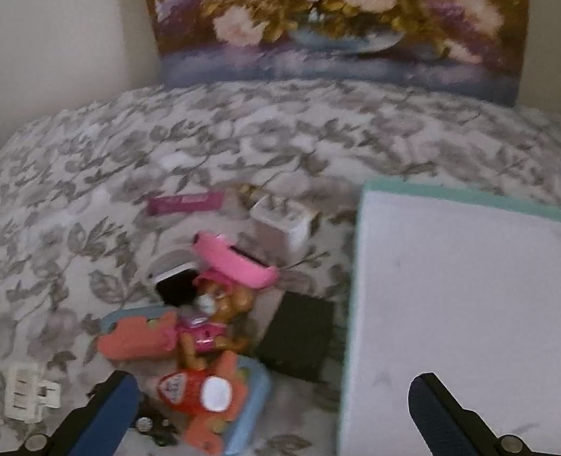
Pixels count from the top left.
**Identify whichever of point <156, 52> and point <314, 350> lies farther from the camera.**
Point <156, 52>.

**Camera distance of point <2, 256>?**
32.6cm.

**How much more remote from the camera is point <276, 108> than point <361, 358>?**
21.8cm.

